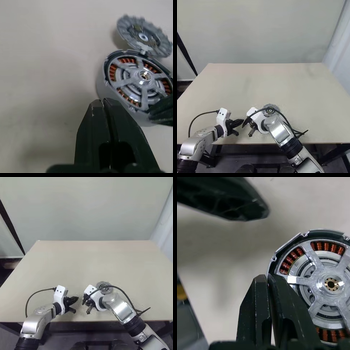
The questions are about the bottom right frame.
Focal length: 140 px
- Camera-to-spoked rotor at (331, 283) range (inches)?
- 3.7 inches
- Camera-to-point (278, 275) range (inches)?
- 3.7 inches
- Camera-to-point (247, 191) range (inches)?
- 3.2 inches
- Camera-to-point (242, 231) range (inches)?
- 6.2 inches
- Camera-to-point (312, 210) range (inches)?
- 6.5 inches
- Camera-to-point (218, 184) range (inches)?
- 2.8 inches
